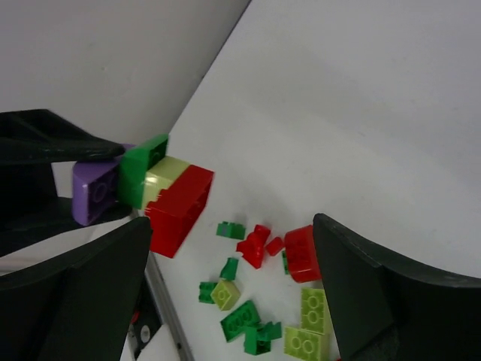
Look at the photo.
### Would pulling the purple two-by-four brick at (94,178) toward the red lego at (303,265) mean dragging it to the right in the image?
yes

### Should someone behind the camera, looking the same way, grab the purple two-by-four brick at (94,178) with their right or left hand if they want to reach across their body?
right

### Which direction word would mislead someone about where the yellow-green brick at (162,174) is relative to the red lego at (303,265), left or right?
right

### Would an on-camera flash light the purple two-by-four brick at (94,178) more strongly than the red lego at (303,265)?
yes

